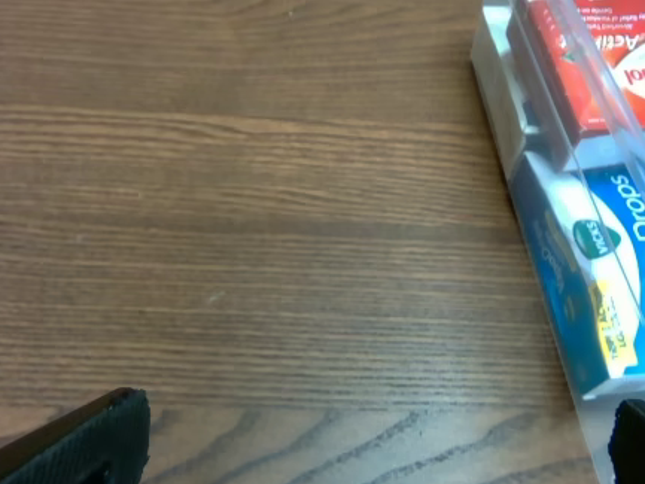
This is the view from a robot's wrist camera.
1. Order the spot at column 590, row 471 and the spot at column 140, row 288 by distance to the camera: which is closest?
The spot at column 590, row 471.
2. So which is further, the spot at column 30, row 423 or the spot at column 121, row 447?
The spot at column 30, row 423.
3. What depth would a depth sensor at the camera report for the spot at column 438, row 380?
Approx. 19.3 cm.
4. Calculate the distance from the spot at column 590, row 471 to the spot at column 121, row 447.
Approx. 16.8 cm.
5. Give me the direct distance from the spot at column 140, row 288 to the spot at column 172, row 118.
Approx. 10.5 cm.
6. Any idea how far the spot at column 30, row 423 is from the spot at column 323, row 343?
Approx. 11.1 cm.
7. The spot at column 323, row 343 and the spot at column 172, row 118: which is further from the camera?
The spot at column 172, row 118.
